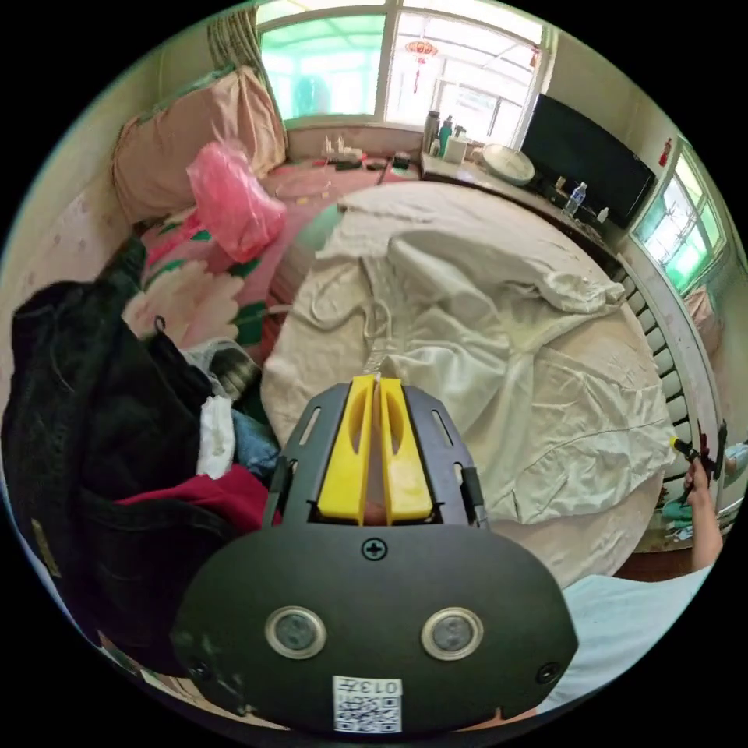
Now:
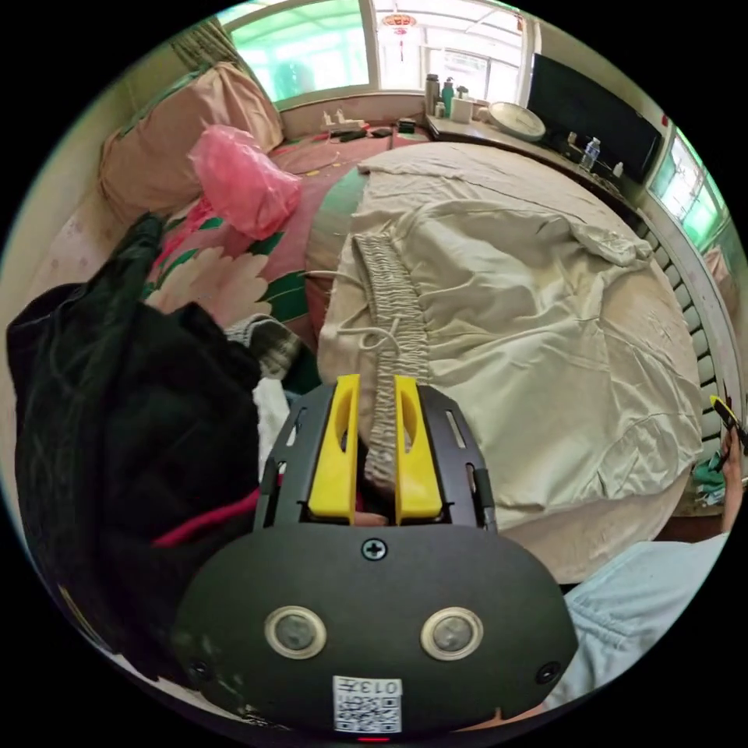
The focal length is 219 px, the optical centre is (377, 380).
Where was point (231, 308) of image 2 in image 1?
[205, 325]
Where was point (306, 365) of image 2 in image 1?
[254, 391]
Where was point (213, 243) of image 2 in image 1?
[200, 256]
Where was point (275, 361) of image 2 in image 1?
[232, 382]
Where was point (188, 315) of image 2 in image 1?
[154, 342]
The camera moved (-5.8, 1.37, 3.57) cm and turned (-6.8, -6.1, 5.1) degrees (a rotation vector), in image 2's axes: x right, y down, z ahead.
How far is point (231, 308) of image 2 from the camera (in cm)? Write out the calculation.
Same point in image 1: (205, 325)
Lens distortion: too large to triangulate
Depth by eye ≈ 42.9 cm
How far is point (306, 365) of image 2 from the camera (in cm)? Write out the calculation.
Same point in image 1: (254, 391)
Lens distortion: too large to triangulate
Depth by eye ≈ 34.7 cm
